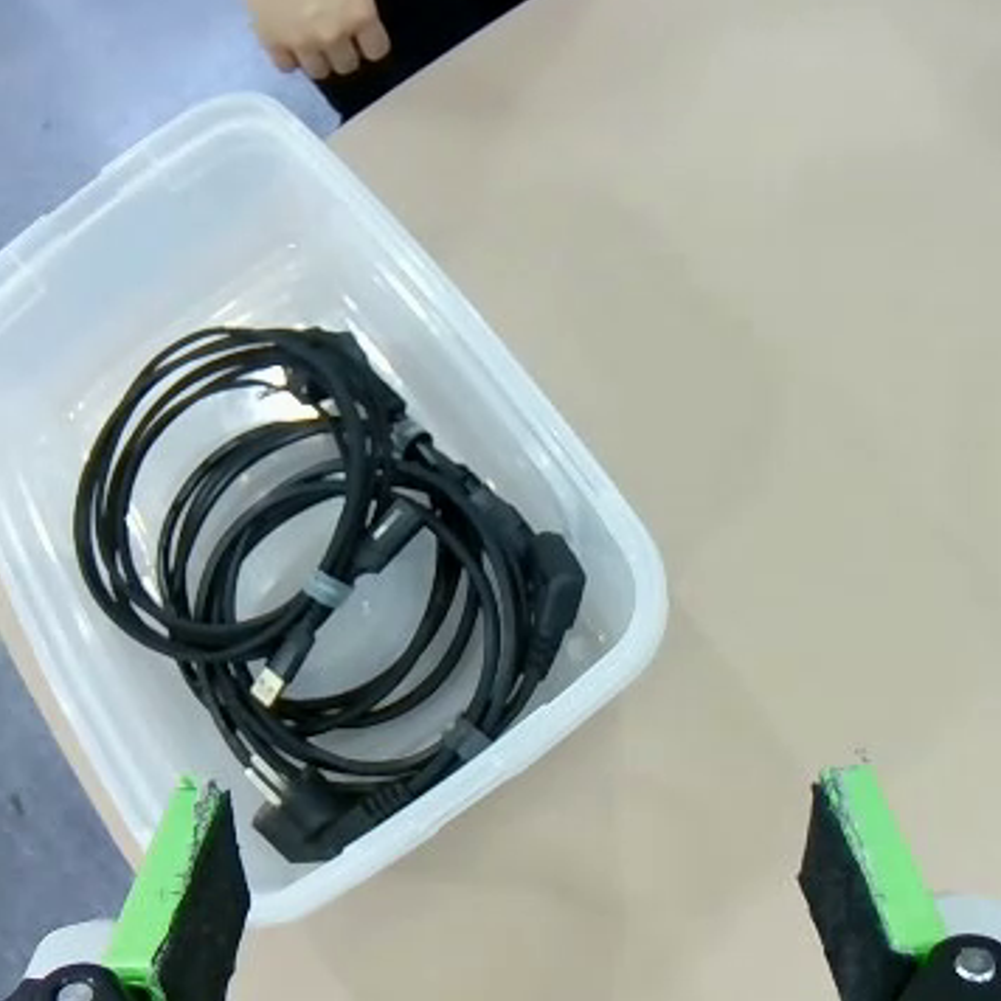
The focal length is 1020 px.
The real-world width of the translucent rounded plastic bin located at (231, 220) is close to 21.3 centimetres.
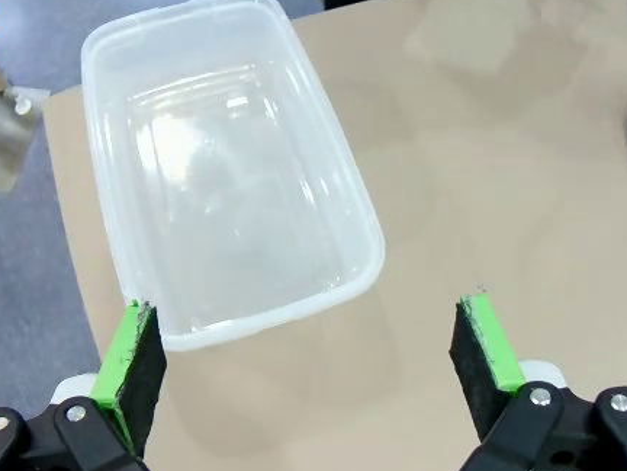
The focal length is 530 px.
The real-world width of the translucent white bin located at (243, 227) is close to 21.3 centimetres.
